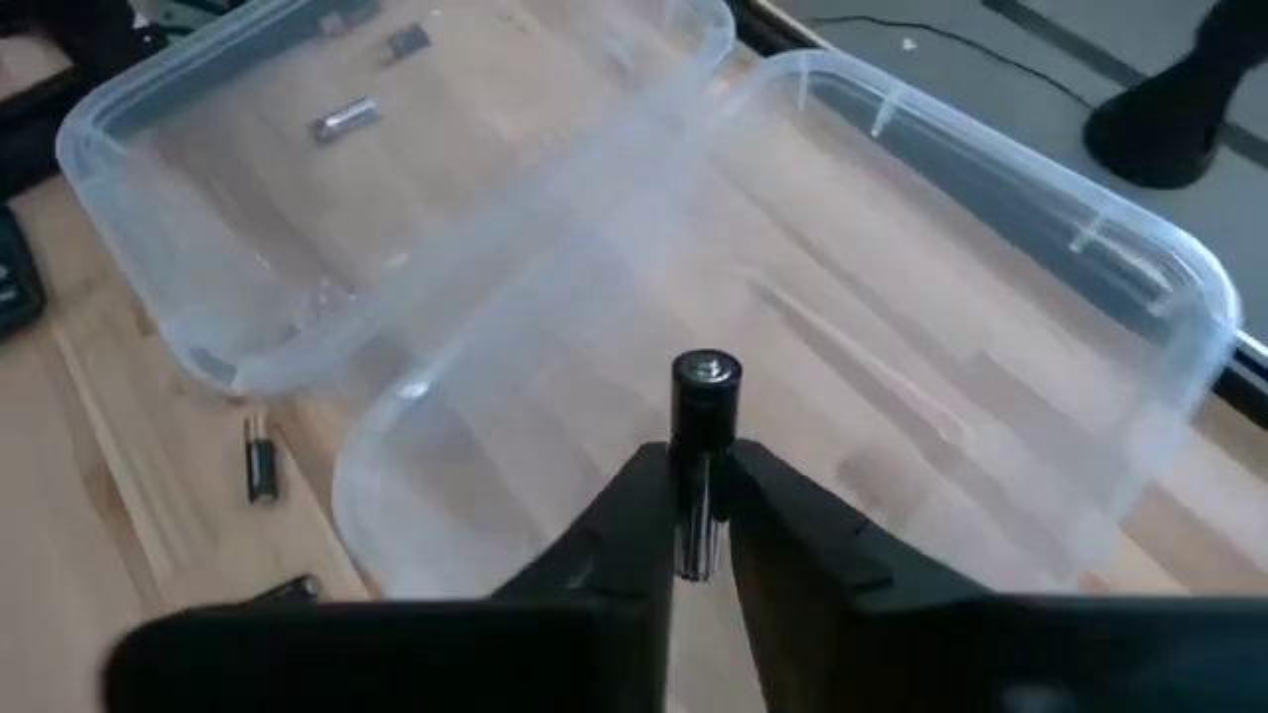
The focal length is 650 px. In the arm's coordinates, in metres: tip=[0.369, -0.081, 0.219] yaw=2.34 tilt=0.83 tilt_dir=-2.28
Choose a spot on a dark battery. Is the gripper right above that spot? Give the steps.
Dark battery: at (706, 405)
Where the gripper would land: (707, 468)
Offset right in the picture ~ 0.000 m
Offset up in the picture ~ 0.004 m
Picture right, in the arm's axes = (cos(yaw), sin(yaw)) = (cos(2.34), sin(2.34)) = (-0.696, 0.718)
Picture up, in the arm's axes = (-sin(yaw), cos(yaw)) = (-0.718, -0.696)
Move = offset right * picture right + offset up * picture up = 0.000 * (-0.696, 0.718) + 0.004 * (-0.718, -0.696) = (-0.003, -0.003) m
New position = tip + move = (0.369, -0.081) + (-0.003, -0.003) = (0.366, -0.084) m
Length of the move = sqrt((-0.003)**2 + (-0.003)**2) = 0.004 m
Lined up (within 0.02 m)? 0.004 < 0.02, so yes
